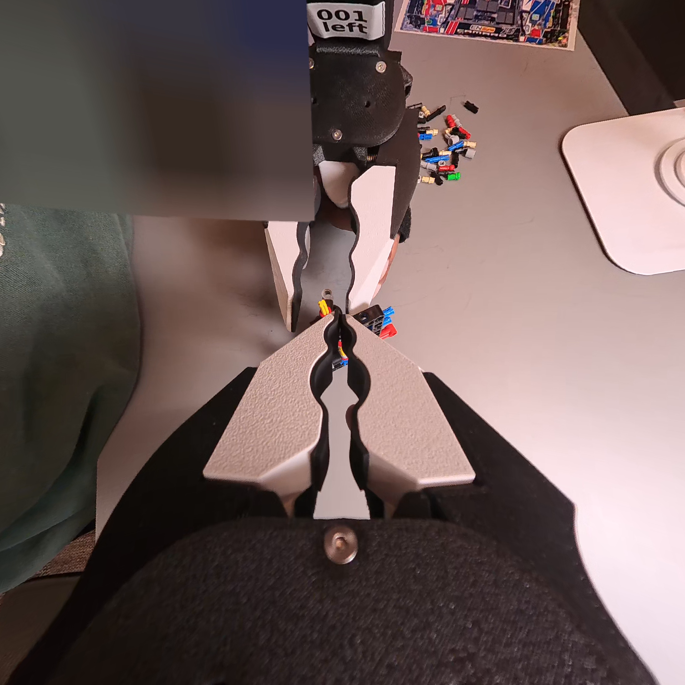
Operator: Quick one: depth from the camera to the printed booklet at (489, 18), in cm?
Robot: About 34.1 cm
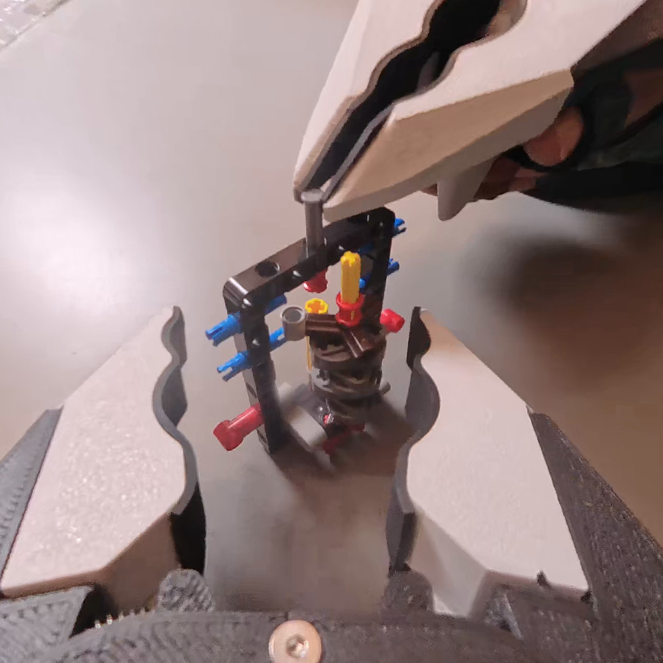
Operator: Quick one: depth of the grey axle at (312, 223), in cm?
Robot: About 10.9 cm
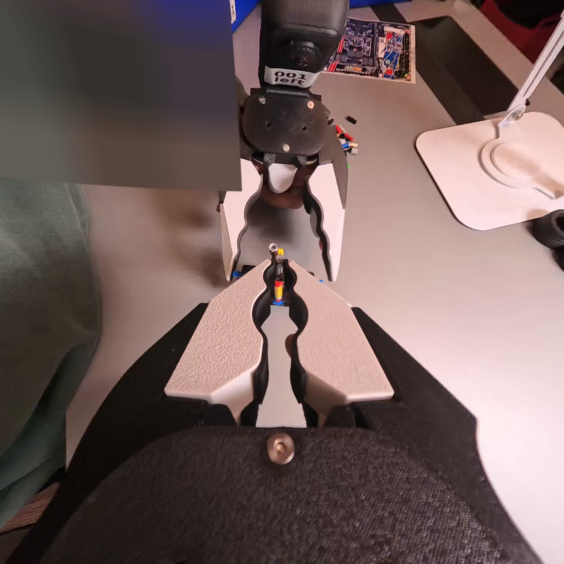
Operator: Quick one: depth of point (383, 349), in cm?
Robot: About 7.7 cm
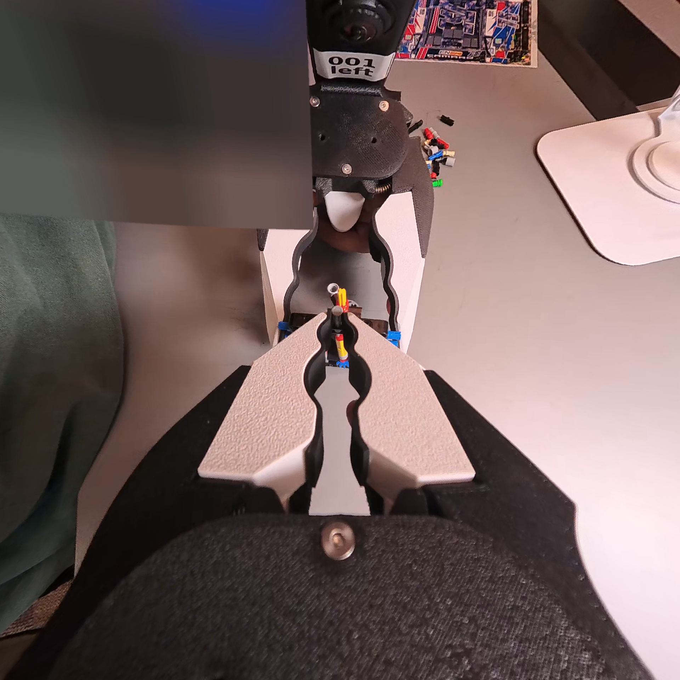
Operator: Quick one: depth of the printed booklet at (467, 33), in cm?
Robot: About 37.0 cm
